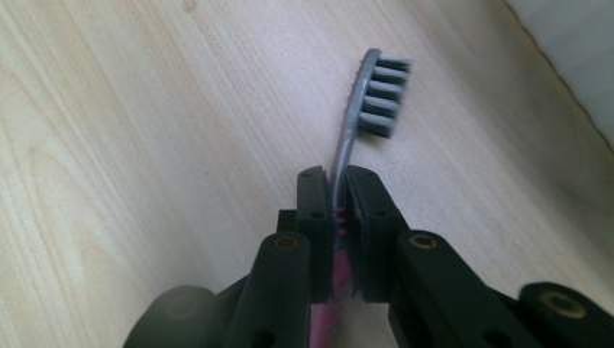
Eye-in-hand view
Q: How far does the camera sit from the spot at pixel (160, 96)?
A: 12.3 cm
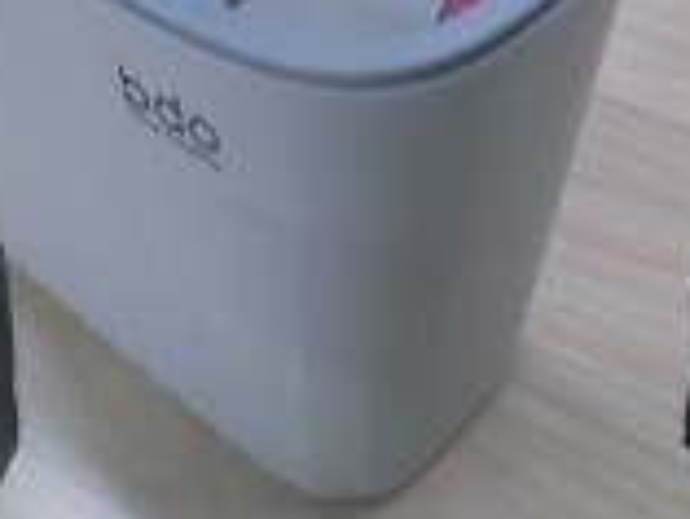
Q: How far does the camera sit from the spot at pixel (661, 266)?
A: 24.4 cm
